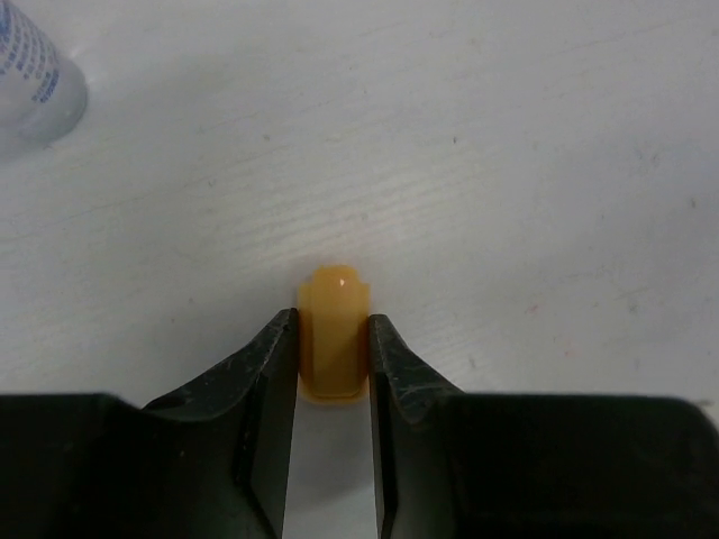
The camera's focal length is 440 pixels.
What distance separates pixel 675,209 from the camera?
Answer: about 167 mm
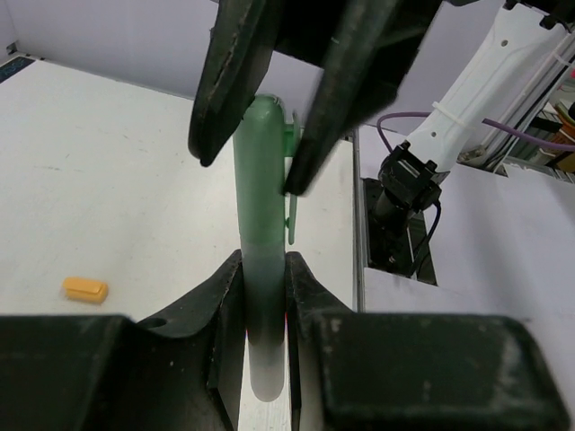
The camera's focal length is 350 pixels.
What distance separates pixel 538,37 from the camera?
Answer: about 366 mm
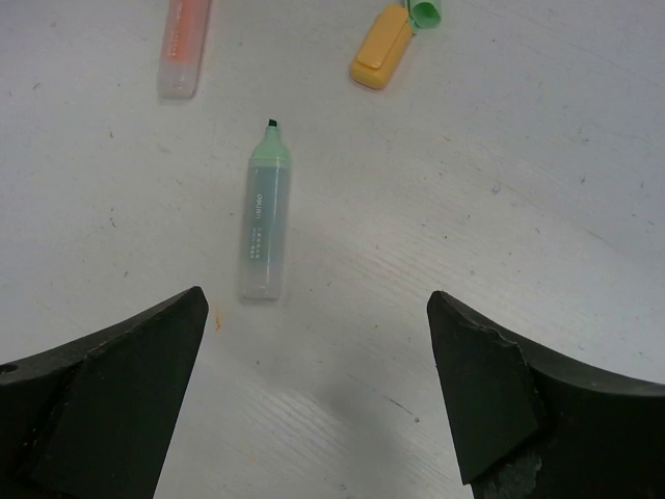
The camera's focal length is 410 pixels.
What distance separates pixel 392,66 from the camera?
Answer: about 232 mm
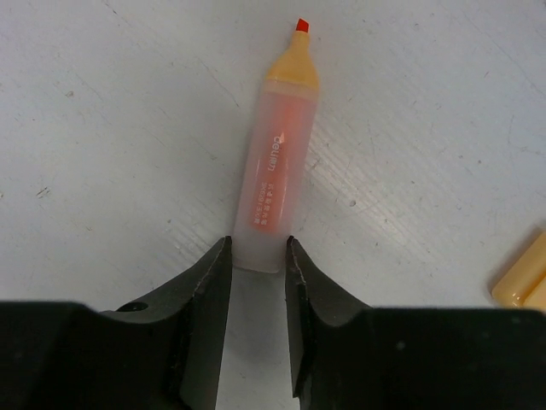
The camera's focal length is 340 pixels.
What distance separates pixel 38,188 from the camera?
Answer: about 147 mm
